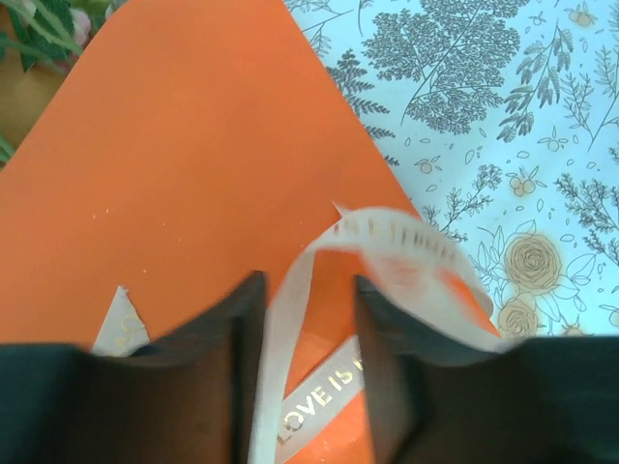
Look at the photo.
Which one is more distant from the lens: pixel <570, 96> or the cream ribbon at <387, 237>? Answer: pixel <570, 96>
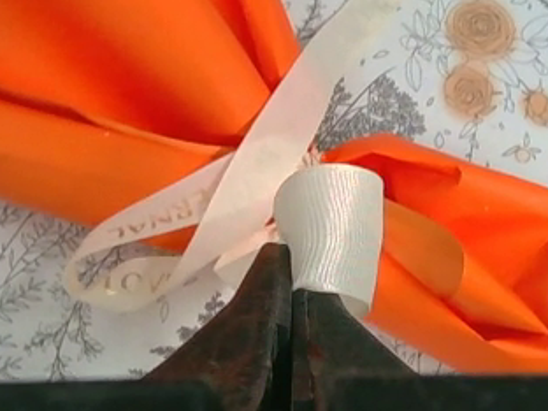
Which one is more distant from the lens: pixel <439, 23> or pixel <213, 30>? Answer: pixel <439, 23>
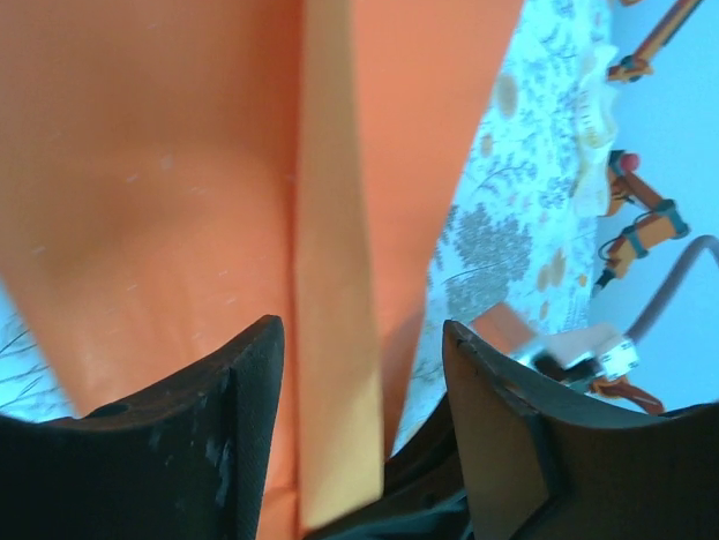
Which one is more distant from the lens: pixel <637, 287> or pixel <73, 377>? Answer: pixel <637, 287>
